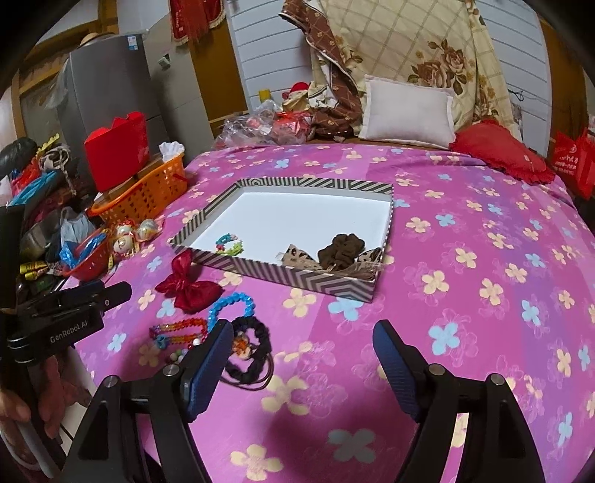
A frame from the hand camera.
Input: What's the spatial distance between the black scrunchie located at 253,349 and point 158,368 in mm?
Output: around 127 mm
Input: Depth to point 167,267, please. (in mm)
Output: around 359 mm
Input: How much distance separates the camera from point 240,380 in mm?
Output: around 200 mm
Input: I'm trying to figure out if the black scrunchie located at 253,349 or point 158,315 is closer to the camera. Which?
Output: the black scrunchie located at 253,349
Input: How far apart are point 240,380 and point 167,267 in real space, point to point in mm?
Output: around 261 mm
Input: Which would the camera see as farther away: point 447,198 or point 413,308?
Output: point 447,198
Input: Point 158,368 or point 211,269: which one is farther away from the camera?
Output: point 211,269
